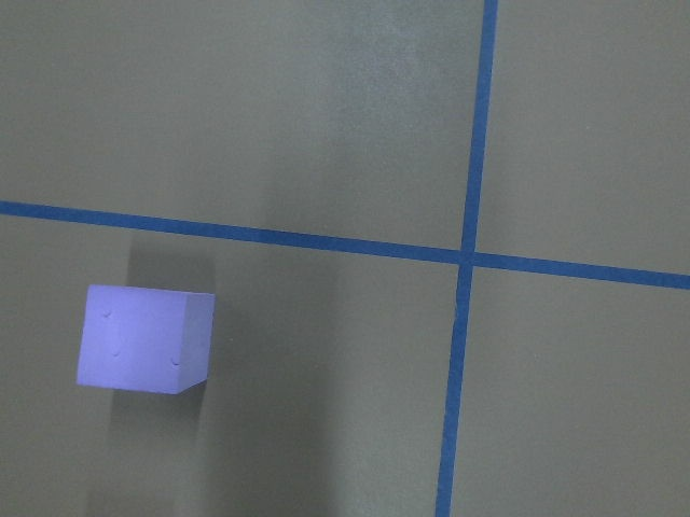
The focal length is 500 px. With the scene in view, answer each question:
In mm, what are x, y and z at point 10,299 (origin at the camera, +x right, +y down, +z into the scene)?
(-244, 32, 361)

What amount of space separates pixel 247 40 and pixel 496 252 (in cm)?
24.3

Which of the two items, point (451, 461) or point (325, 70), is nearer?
point (451, 461)

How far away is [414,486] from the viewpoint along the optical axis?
0.344 meters

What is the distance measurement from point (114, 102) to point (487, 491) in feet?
1.277

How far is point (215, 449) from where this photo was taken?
0.348 metres

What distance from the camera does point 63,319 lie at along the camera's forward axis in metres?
0.359

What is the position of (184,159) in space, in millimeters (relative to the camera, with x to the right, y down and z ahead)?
(-118, -72, 367)

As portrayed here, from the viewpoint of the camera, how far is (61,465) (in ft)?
1.146

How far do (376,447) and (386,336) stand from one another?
7.7 centimetres

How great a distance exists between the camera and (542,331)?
35.2 cm

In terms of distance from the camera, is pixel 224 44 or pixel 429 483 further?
pixel 224 44

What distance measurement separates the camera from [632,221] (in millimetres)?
357

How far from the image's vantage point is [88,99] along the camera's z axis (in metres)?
0.373

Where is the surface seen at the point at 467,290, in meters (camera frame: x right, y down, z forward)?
(0.087, 0.024, 0.355)

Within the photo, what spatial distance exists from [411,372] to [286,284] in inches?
4.26

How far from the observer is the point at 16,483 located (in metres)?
0.349

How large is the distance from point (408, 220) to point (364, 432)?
0.503ft

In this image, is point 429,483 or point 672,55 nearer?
point 429,483

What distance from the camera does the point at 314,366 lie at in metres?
0.352

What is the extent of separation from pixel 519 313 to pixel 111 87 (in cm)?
34.3
